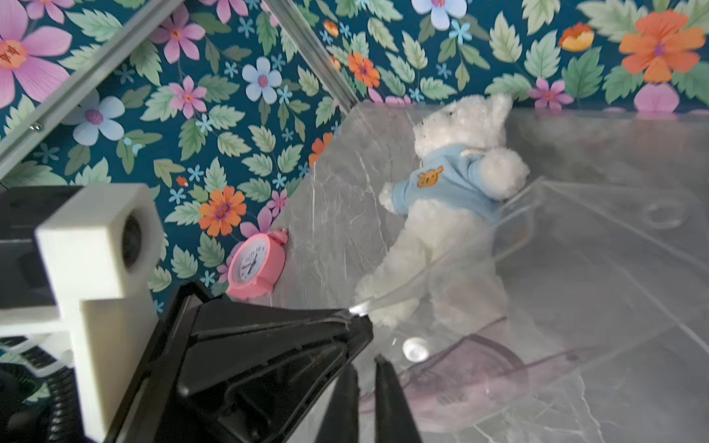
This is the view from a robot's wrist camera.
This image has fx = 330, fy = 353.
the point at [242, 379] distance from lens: 15.0cm.
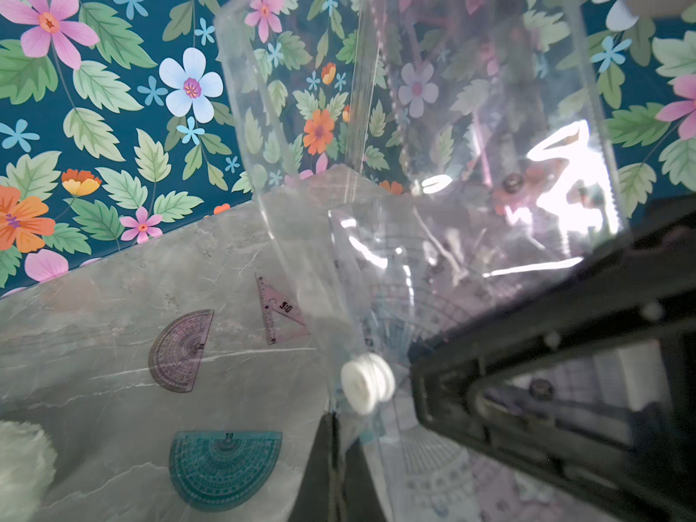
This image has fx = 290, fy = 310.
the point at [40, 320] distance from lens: 33.6cm.
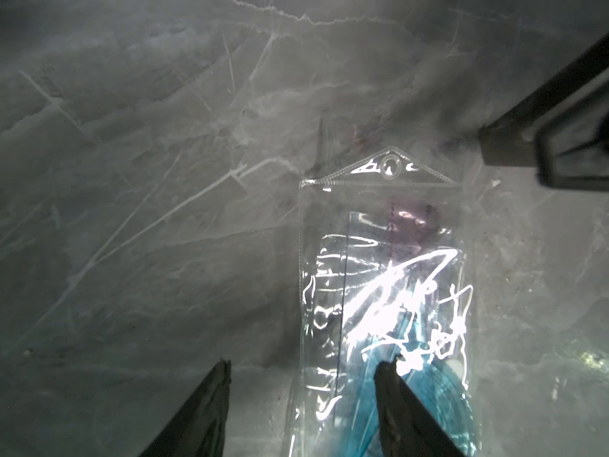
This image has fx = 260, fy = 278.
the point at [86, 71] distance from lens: 13.3cm.
